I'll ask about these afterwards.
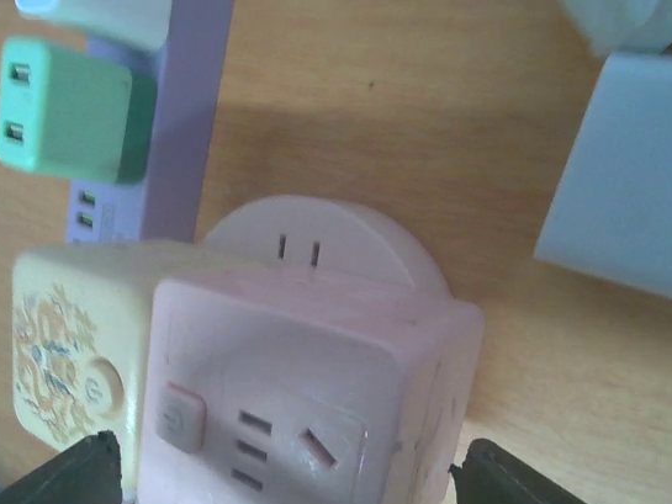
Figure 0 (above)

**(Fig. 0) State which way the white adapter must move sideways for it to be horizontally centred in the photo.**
Right

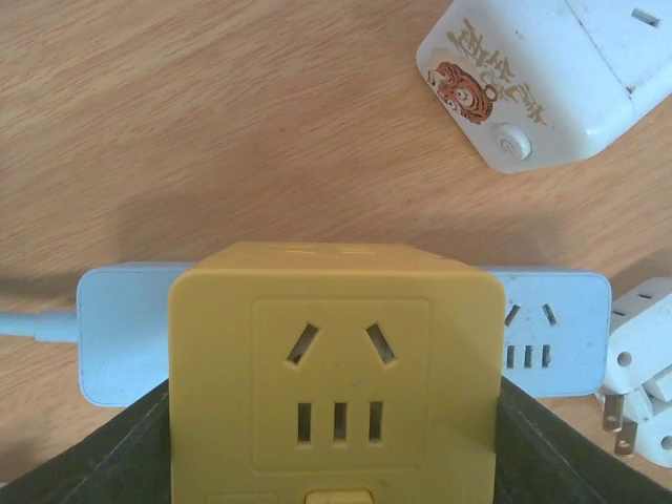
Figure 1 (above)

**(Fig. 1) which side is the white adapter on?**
Right

